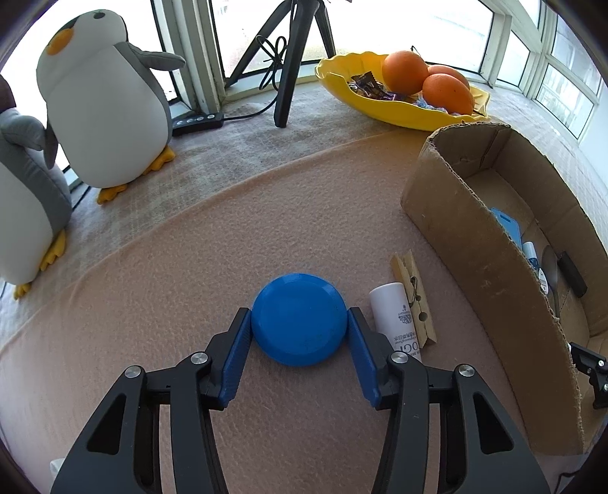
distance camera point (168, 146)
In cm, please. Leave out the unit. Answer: 20.7
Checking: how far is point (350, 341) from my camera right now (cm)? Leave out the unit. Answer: 10.5
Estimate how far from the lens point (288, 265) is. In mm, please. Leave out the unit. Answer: 141
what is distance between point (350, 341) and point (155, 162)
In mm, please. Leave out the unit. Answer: 239
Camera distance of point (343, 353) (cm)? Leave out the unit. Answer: 11.4
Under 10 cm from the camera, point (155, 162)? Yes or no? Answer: no
